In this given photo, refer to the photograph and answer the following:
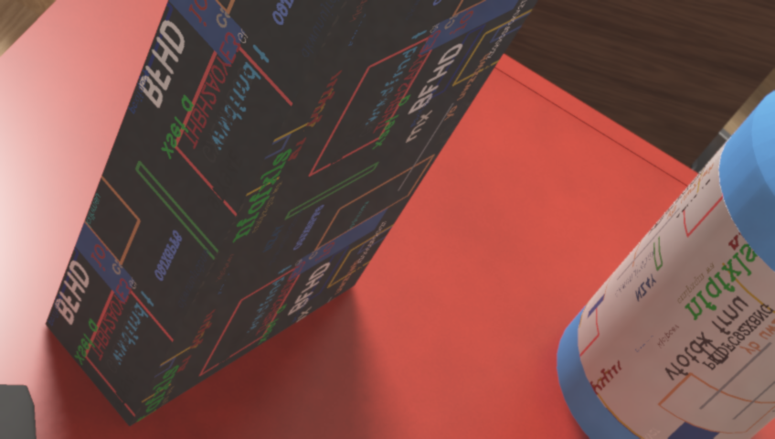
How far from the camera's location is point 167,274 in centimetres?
36.8

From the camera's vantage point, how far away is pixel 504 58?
0.563 meters

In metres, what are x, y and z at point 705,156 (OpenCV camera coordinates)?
(0.371, -0.073, 1.745)

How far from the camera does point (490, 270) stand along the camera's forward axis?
498mm

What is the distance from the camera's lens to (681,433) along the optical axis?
0.451 m

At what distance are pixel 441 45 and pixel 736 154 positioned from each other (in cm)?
10.3

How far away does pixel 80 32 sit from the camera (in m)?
0.492

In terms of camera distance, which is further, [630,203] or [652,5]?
[652,5]

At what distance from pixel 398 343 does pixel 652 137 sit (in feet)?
2.584

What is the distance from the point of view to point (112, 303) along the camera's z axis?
0.391 m

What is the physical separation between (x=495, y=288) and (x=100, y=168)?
0.440 ft

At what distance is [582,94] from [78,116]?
753 mm

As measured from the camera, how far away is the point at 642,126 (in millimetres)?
1206

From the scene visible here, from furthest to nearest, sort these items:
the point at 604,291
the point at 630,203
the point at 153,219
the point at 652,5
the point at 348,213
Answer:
the point at 652,5, the point at 630,203, the point at 604,291, the point at 348,213, the point at 153,219

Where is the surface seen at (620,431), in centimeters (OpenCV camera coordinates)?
(7.2, 6.5, 46.1)

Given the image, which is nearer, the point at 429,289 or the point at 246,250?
the point at 246,250

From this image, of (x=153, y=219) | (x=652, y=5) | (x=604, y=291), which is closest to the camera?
(x=153, y=219)

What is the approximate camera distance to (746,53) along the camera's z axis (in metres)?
1.140

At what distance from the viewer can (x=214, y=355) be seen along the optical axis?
0.417 metres

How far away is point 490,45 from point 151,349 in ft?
0.384

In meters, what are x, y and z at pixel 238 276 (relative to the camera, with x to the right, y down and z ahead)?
(-0.038, 0.014, 0.376)

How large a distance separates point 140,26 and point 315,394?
14.5 centimetres
